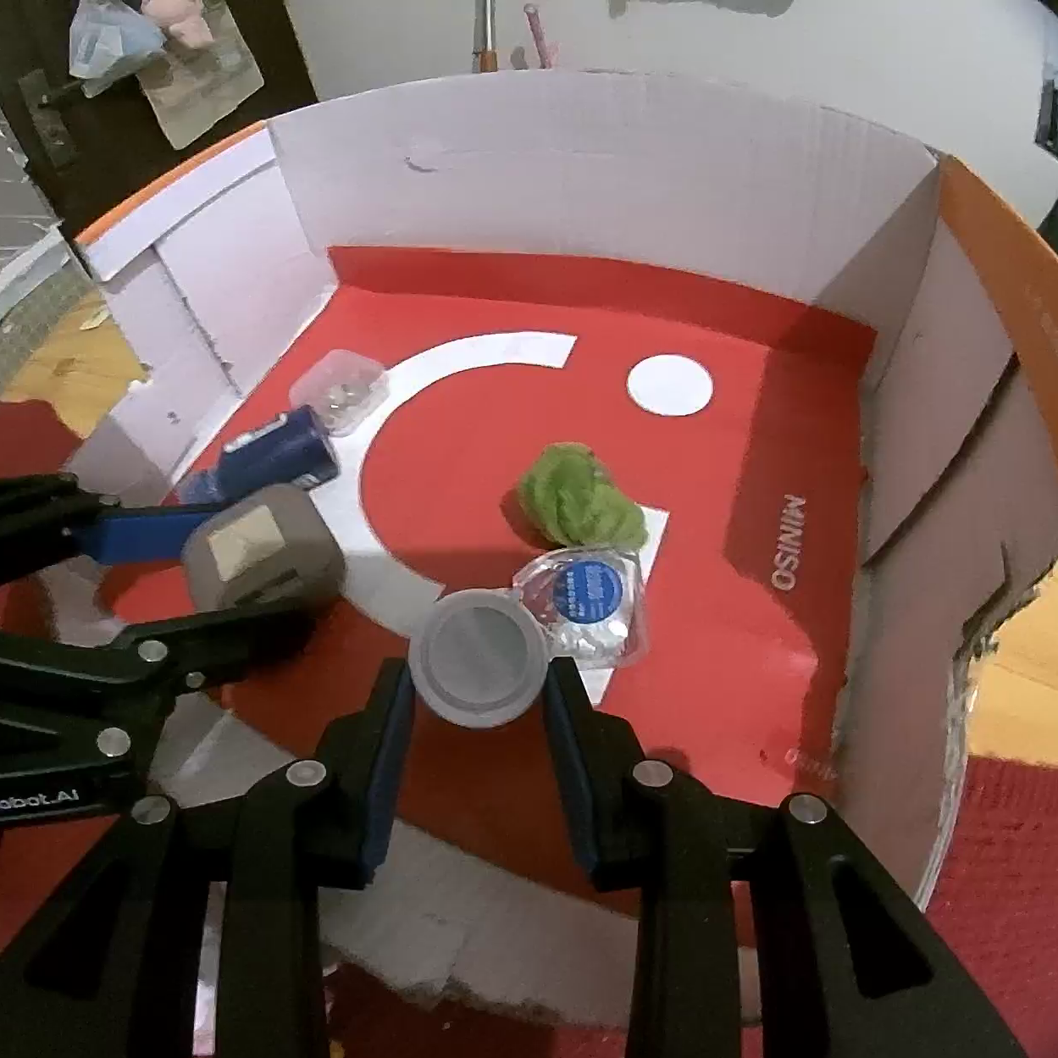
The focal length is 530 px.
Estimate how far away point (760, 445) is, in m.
0.158
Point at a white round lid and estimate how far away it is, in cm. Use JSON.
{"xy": [480, 651], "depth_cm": 12.0}
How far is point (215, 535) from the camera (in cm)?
15.1
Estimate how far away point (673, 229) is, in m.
0.159
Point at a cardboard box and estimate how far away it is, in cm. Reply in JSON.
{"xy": [678, 212], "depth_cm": 15.2}
